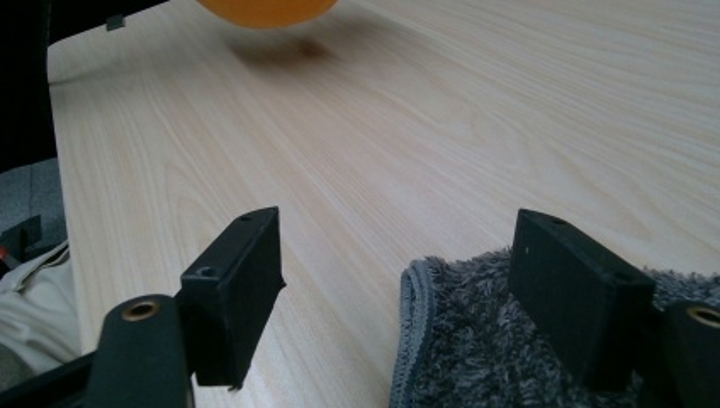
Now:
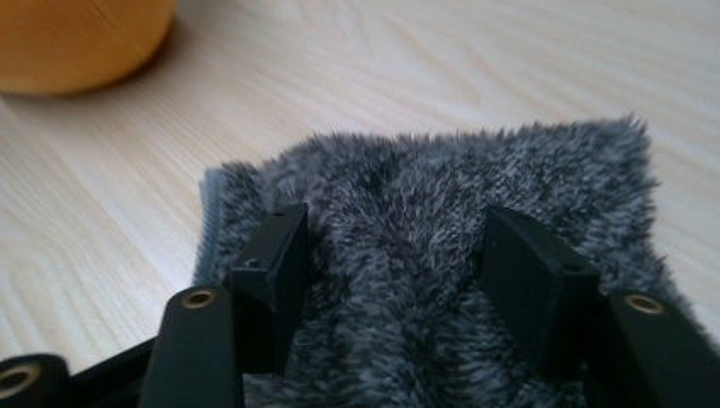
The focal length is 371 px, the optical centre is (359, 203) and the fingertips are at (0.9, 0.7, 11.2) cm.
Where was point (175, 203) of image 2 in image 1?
[358, 266]
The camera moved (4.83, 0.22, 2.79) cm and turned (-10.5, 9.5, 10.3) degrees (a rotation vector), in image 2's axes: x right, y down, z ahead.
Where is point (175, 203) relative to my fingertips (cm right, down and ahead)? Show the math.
Match in image 1: (358, 266)
Lens distortion: small
Corrected for the turn = (358, 266) rotated by (10.5, -9.5, -10.3) degrees = (302, 203)
Disparity in x = 302 − 175 = 127 px
Pixels from centre = 302 − 359 = -57 px
Depth = (focal length × move right − pixels from centre × move ahead) ÷ disparity = (371 × 4.83 − (-57) × 2.79) ÷ 127 = (1791.93 − (-159.03)) ÷ 127 = 1950.96 ÷ 127 = 15.4 cm
Right of the camera = (x − centre x) × depth ÷ focal length = (175 − 359) × 15.4 ÷ 371 = -7.6 cm
Down from the camera = (y − centre y) × depth ÷ focal length = (203 − 203) × 15.4 ÷ 371 = 0.0 cm
Offset = (right, down, depth) − fingertips = (-7.6, 0.0, 15.4) − (0.9, 0.7, 11.2) = (-8.5, -0.7, 4.2) cm
Between the fingers? no
